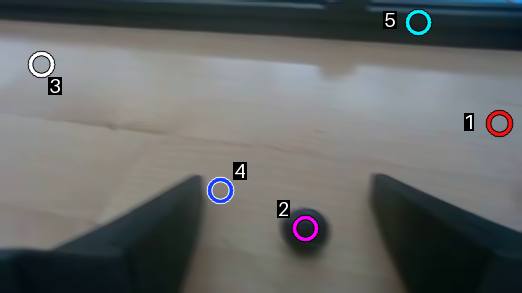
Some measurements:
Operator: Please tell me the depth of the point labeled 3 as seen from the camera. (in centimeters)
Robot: 17.8
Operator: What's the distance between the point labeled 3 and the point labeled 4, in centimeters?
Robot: 15.1
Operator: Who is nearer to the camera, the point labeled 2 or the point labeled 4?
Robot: point labeled 2
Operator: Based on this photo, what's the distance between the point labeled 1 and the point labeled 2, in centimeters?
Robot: 11.0
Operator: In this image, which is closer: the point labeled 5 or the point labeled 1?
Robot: point labeled 1
